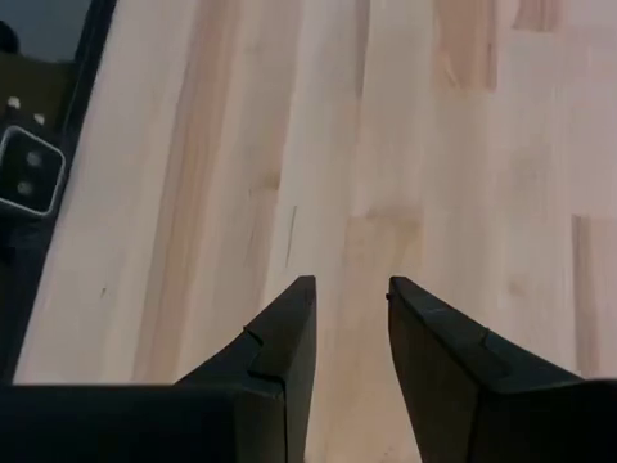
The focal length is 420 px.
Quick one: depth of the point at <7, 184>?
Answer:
roughly 23.2 cm
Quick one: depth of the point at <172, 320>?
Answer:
roughly 24.7 cm
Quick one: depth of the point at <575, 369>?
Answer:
roughly 22.0 cm
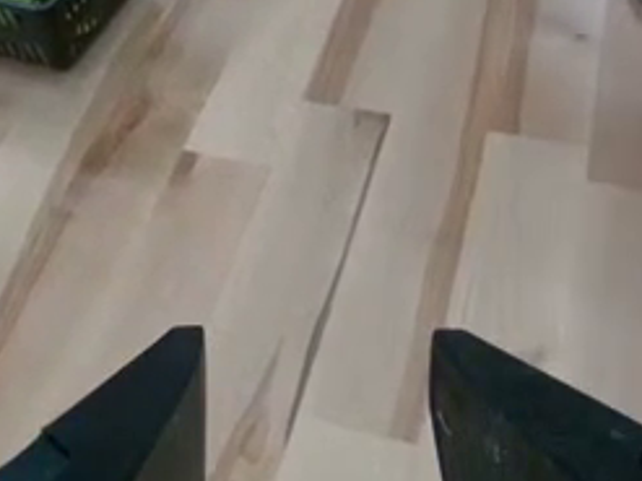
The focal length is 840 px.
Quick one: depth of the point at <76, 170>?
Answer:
roughly 37.7 cm
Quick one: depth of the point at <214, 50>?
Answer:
roughly 42.3 cm
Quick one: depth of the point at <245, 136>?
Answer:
roughly 38.6 cm
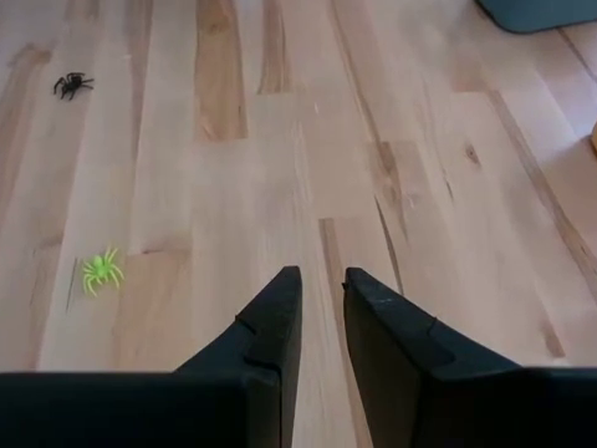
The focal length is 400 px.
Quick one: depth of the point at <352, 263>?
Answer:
roughly 26.7 cm
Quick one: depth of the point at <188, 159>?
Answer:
roughly 30.9 cm
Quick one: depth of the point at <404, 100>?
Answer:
roughly 34.4 cm
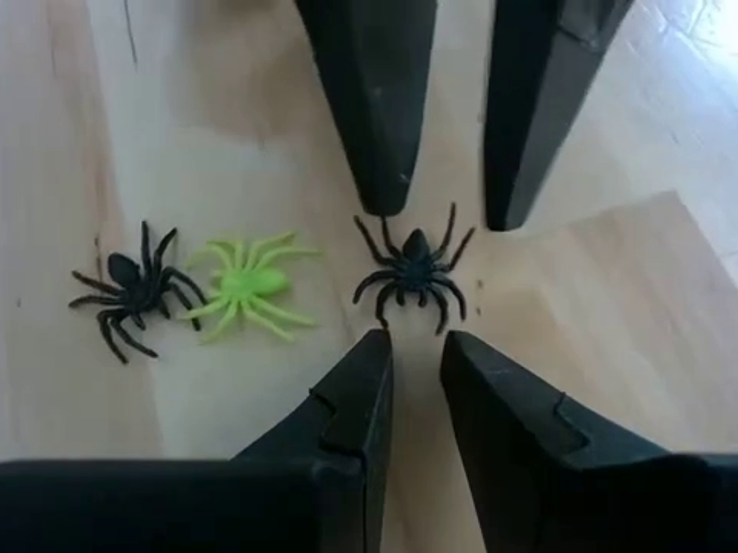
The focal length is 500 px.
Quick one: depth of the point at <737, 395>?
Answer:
roughly 10.2 cm
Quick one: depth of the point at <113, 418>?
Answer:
roughly 10.9 cm
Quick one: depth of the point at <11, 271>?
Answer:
roughly 12.4 cm
